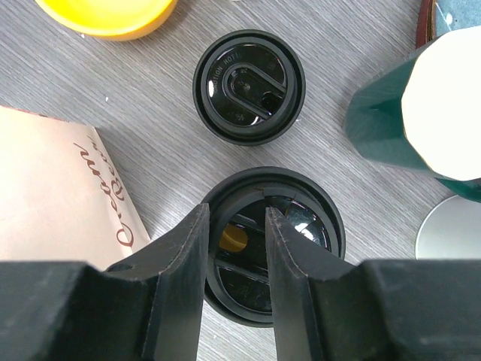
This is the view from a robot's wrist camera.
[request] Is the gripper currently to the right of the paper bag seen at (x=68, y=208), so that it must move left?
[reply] Yes.
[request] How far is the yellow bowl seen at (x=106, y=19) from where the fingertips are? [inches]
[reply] The gap from the gripper tips to the yellow bowl is around 7.6in.
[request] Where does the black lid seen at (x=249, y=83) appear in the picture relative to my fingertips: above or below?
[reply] The black lid seen at (x=249, y=83) appears above the fingertips in the picture.
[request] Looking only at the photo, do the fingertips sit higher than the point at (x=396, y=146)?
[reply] No.
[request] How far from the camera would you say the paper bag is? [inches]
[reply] Along the camera's viewing axis, the paper bag is 6.2in out.
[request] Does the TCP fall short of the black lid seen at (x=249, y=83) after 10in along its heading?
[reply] No.
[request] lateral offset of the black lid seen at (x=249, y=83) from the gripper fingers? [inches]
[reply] The off-center distance of the black lid seen at (x=249, y=83) from the gripper centerline is 0.3in right.
